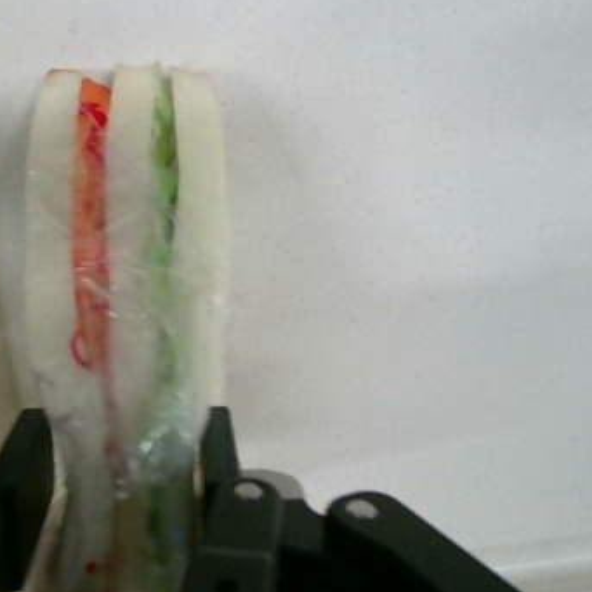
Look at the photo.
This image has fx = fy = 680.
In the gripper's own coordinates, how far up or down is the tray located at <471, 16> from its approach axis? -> 10.6 centimetres up
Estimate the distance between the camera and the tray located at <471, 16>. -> roughly 20.1 centimetres
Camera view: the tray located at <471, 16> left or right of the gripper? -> right
